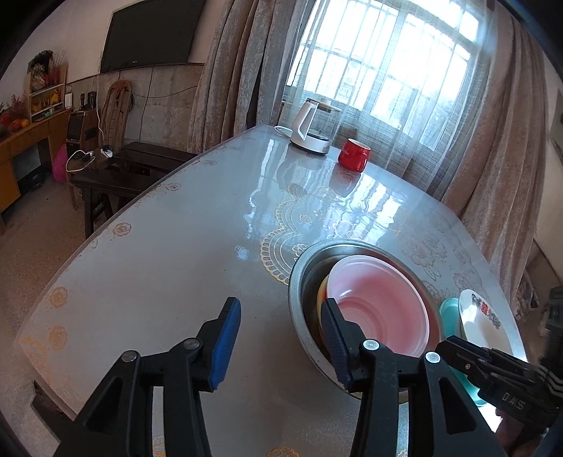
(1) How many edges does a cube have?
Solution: A cube has 12 edges.
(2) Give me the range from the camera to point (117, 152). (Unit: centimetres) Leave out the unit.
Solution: 110.8
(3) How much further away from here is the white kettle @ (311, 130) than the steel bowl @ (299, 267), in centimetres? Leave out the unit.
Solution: 43.9
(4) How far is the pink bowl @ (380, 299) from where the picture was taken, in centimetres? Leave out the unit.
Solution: 20.2
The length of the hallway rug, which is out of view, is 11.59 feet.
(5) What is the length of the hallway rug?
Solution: The hallway rug is 11.59 feet long.
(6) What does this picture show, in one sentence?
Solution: A robot gripper is held over a table with nested bowls on it, with a kettle and a red mug near a curtained window.
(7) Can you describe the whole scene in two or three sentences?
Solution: A light-colored table with patterned decorations fills most of the view, holding a metal bowl with a pink bowl inside it, plus a kettle and a red mug farther back. Black gripper fingers reach in from the bottom edge. Behind the table are a bright window with sheer and heavier curtains, a dark bench and a dark screen on the wall.
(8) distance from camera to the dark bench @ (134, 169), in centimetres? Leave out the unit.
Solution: 104.6
